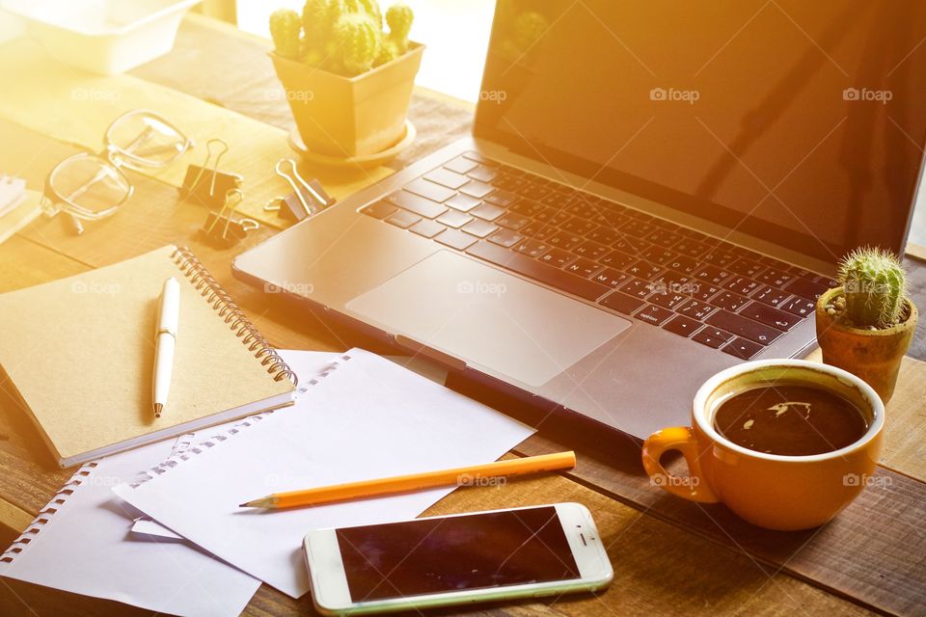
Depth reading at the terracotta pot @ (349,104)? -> 98 cm
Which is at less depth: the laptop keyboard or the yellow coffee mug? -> the yellow coffee mug
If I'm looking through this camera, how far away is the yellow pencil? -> 74 cm
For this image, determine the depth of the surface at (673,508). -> 73 cm
